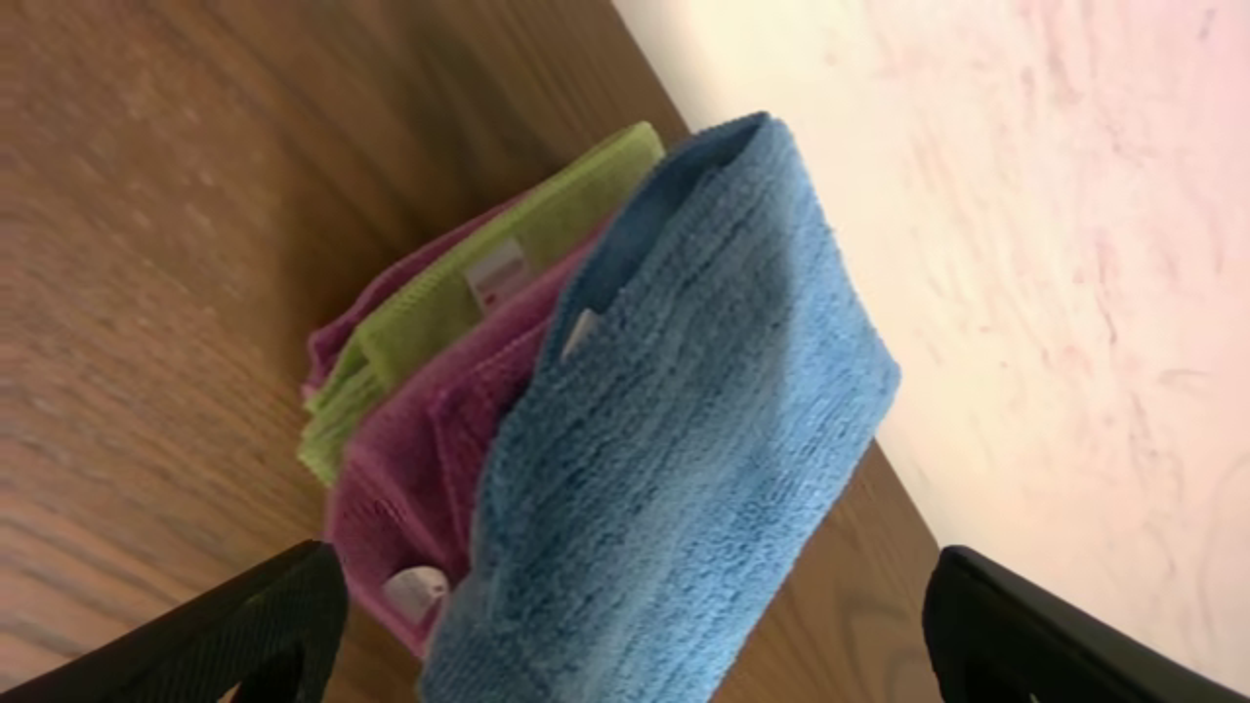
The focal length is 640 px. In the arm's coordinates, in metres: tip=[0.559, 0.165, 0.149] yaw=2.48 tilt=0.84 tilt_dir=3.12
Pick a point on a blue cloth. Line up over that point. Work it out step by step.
Blue cloth: pixel (684, 440)
Where the gripper would land: (389, 481)
Gap right in the image: about 0.058 m
Gap up in the image: about 0.012 m
Image right, in the arm's axes = (cos(yaw), sin(yaw)) = (cos(2.48), sin(2.48)) = (-0.789, 0.614)
Image up, in the arm's axes = (-sin(yaw), cos(yaw)) = (-0.614, -0.789)
Move = gap right * image right + gap up * image up = 0.058 * (-0.789, 0.614) + 0.012 * (-0.614, -0.789) = (-0.053, 0.026) m
New position = tip + move = (0.559, 0.165) + (-0.053, 0.026) = (0.506, 0.191) m
Length of the move = sqrt((-0.053)^2 + 0.026^2) = 0.059 m
Lined up before moving (within 0.02 m)? 0.059 >= 0.02, so no
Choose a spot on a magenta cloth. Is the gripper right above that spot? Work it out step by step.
Magenta cloth: pixel (415, 457)
Where the gripper would land: (389, 481)
Gap right in the image: about 0.005 m
Gap up in the image: about 0.006 m
Image right, in the arm's axes = (cos(yaw), sin(yaw)) = (cos(2.48), sin(2.48)) = (-0.789, 0.614)
Image up, in the arm's axes = (-sin(yaw), cos(yaw)) = (-0.614, -0.789)
Move = gap right * image right + gap up * image up = 0.005 * (-0.789, 0.614) + 0.006 * (-0.614, -0.789) = (-0.008, -0.002) m
New position = tip + move = (0.559, 0.165) + (-0.008, -0.002) = (0.551, 0.163) m
Length of the move = sqrt((-0.008)^2 + (-0.002)^2) = 0.008 m
Lined up (within 0.02 m)? 0.008 < 0.02, so yes
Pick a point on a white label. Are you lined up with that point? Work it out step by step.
White label: pixel (500, 274)
Where the gripper would land: (389, 481)
Gap right in the image: about 0.038 m
Gap up in the image: about 0.059 m
Image right, in the arm's axes = (cos(yaw), sin(yaw)) = (cos(2.48), sin(2.48)) = (-0.789, 0.614)
Image up, in the arm's axes = (-sin(yaw), cos(yaw)) = (-0.614, -0.789)
Move = gap right * image right + gap up * image up = 0.038 * (-0.789, 0.614) + 0.059 * (-0.614, -0.789) = (-0.066, -0.023) m
New position = tip + move = (0.559, 0.165) + (-0.066, -0.023) = (0.493, 0.142) m
Length of the move = sqrt((-0.066)^2 + (-0.023)^2) = 0.070 m
Lined up (within 0.02 m)? 0.070 >= 0.02, so no
